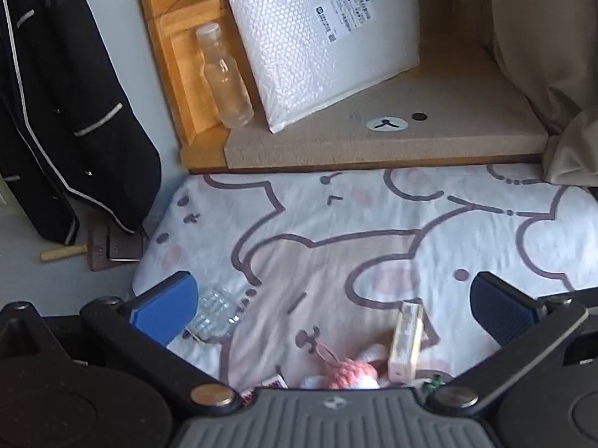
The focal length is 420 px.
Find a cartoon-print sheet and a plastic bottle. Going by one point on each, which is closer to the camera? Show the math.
Cartoon-print sheet: pixel (321, 255), depth: about 53.3 cm
Plastic bottle: pixel (222, 73), depth: about 63.5 cm
Depths: 53.3 < 63.5
Answer: cartoon-print sheet
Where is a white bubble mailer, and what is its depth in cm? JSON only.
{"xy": [323, 6], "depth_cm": 62.3}
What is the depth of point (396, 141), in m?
0.64
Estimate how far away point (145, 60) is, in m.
0.56
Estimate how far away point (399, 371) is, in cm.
38.3
